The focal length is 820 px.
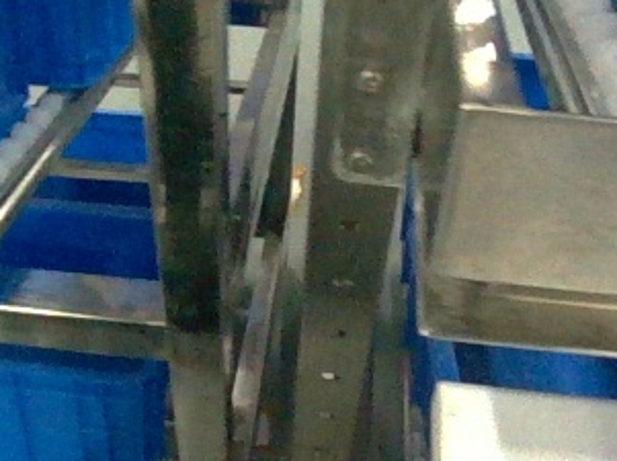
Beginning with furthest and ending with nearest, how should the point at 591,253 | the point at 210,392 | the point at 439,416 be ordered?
1. the point at 210,392
2. the point at 439,416
3. the point at 591,253

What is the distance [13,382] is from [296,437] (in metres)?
0.317

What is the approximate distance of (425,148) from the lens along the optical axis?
1.250 ft

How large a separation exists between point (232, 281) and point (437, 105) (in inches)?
8.62

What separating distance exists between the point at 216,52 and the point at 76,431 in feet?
1.836

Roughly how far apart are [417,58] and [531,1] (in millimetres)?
172

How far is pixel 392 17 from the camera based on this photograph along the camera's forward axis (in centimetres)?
39.8

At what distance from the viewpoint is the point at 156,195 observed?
443mm

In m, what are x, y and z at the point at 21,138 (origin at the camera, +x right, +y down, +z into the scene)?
(-0.253, -0.081, 0.718)

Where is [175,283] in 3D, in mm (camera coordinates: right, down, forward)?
(-80, 32, 487)

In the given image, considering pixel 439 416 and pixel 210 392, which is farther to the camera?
pixel 210 392

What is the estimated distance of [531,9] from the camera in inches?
21.37

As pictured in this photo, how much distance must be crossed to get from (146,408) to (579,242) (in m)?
0.604

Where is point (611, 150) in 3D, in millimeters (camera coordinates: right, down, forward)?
(97, -25, 272)

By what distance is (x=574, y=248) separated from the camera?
0.963 ft

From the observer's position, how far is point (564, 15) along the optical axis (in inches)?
17.94

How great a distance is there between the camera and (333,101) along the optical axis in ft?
1.405

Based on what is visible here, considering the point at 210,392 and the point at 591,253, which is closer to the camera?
the point at 591,253

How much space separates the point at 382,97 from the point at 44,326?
0.871 feet

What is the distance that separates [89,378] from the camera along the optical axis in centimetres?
78.3

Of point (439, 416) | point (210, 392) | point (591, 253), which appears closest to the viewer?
point (591, 253)

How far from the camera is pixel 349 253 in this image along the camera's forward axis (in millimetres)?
503
